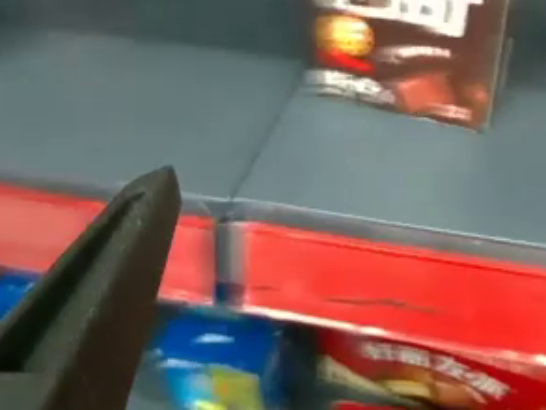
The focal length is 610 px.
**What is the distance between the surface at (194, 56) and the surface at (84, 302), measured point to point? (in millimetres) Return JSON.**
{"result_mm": 276}

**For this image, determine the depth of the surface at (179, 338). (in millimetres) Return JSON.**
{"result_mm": 597}

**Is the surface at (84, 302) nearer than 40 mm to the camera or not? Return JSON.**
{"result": false}

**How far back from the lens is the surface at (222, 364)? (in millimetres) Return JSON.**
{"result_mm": 566}

